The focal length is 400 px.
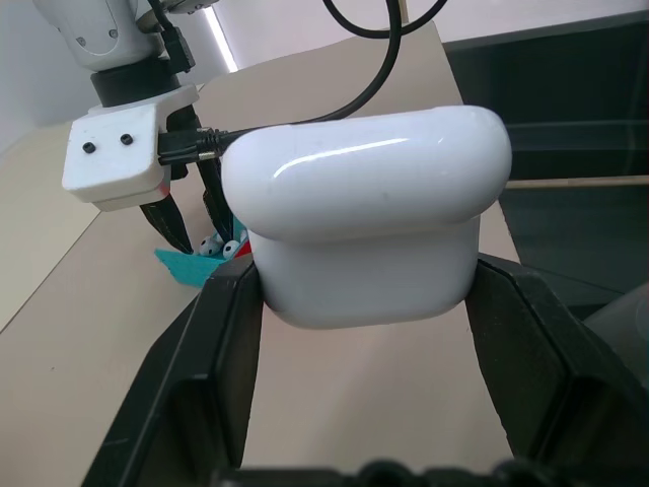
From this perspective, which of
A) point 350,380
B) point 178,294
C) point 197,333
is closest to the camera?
point 197,333

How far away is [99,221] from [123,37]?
0.251 m

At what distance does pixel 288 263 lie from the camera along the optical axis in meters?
0.083

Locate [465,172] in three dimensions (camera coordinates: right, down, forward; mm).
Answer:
(24, -12, 66)

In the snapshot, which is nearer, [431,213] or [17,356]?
[431,213]

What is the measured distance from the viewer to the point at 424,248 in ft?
0.267

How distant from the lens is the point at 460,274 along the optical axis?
84mm

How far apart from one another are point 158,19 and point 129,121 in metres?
0.064

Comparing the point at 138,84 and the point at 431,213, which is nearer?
the point at 431,213

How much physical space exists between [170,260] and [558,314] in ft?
0.807

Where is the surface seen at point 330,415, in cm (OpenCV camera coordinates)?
(0.3, 7.9, 18.3)

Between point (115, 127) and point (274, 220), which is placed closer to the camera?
point (274, 220)

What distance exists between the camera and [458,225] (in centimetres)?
7.9

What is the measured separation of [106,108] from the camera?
231mm

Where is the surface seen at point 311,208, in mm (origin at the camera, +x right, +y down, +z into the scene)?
(-2, -6, 68)

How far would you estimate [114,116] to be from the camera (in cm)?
20.0

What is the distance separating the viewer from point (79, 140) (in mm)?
194

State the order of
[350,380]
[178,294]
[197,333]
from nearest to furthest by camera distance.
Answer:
[197,333] < [350,380] < [178,294]

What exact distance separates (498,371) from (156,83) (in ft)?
0.765

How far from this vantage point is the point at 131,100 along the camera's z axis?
0.743 feet

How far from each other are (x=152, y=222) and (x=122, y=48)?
0.101 m

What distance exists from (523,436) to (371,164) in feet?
0.179

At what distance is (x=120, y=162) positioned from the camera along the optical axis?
0.184m
